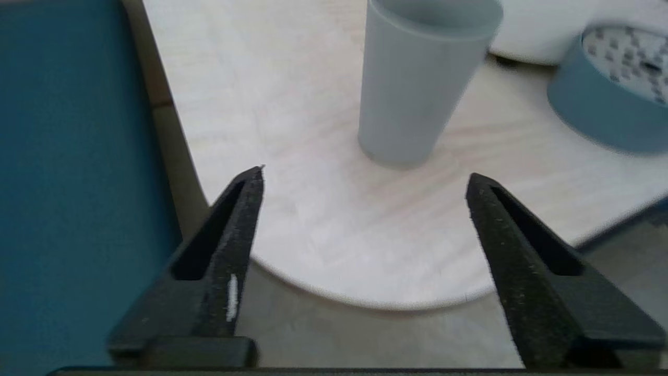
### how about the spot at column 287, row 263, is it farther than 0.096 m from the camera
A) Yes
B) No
A

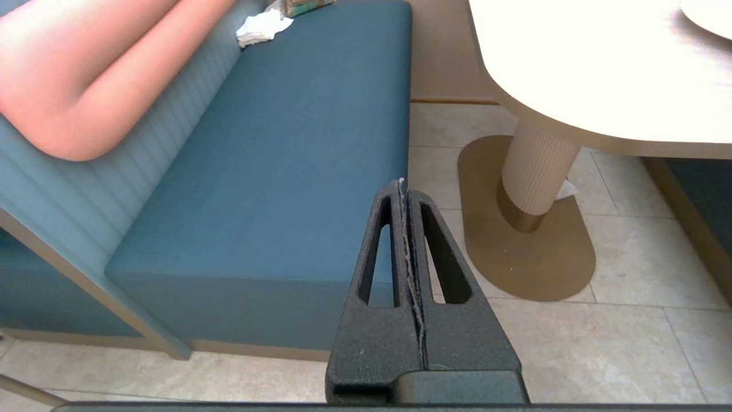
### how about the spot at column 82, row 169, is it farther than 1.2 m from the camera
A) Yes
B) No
B

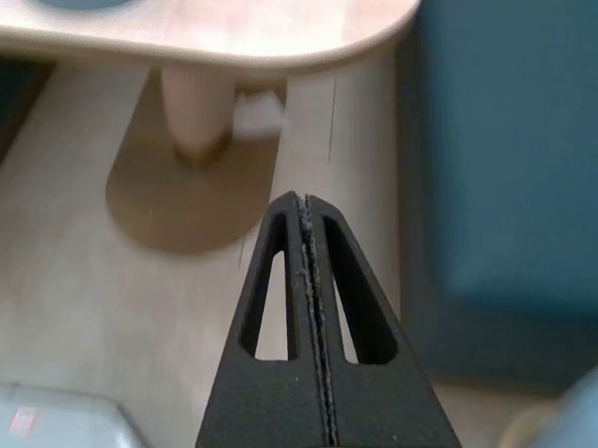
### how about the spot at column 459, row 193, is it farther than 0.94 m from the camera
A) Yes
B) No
B

